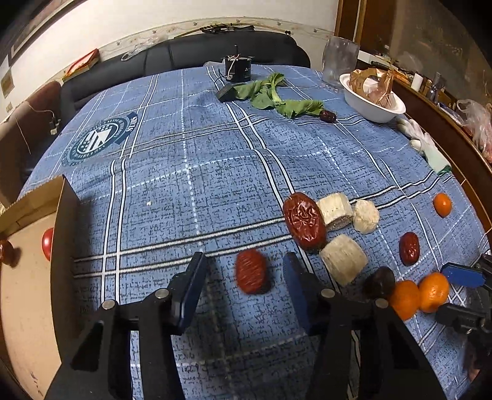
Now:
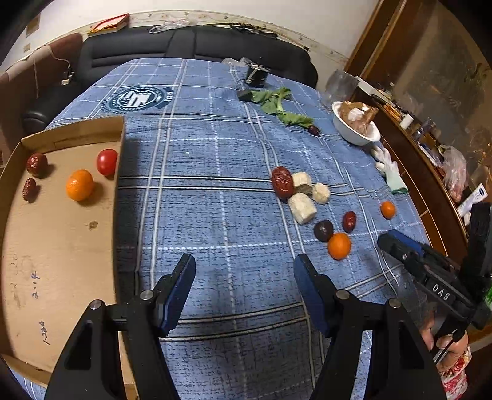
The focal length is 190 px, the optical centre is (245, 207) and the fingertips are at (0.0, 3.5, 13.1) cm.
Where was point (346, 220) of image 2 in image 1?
[406, 250]
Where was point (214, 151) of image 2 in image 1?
[187, 190]
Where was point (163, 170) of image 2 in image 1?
[119, 241]
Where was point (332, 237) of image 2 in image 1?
[396, 291]
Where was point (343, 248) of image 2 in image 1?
[412, 303]
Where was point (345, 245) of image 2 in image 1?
[414, 298]
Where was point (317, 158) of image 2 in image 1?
[345, 156]
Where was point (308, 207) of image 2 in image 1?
[355, 262]
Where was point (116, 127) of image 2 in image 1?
[58, 191]
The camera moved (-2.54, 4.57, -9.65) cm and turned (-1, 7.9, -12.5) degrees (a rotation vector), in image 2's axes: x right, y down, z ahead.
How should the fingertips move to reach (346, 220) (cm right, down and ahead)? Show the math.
Same point in image 1: (406, 250)
Lens distortion: too large to triangulate
Estimated depth ≈ 23.1 cm
Right of the camera ≈ 13.7 cm
Down from the camera ≈ 1.8 cm
Offset = (right, down, depth) − fingertips = (13.7, 1.8, 23.1) − (0.0, 3.5, 13.1) = (13.7, -1.7, 10.0) cm
Is that point where the fingertips would close? no
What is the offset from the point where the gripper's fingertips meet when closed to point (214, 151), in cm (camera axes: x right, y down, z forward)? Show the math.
Same point in image 1: (187, 190)
Lens distortion: small
With the camera's turn undone = (187, 190) rotated by (1, -7.9, 12.5) degrees = (163, 170)
Parallax in x = 163 − 214 = -51 px
Pixels from centre = 163 − 245 = -82 px
Depth = (focal length × move right − pixels from centre × move ahead) / parallax = (190 × (-2.54) − (-82) × (-9.65)) / (-51) = (-482.6 − 791.3) / (-51) = -1273.9 / (-51) = 25.0 cm
Right of the camera ≈ -4.2 cm
Down from the camera ≈ -7.6 cm
Offset = (right, down, depth) − fingertips = (-4.2, -7.6, 25.0) − (0.0, 3.5, 13.1) = (-4.2, -11.1, 11.9) cm
Is that point where the fingertips would close? no
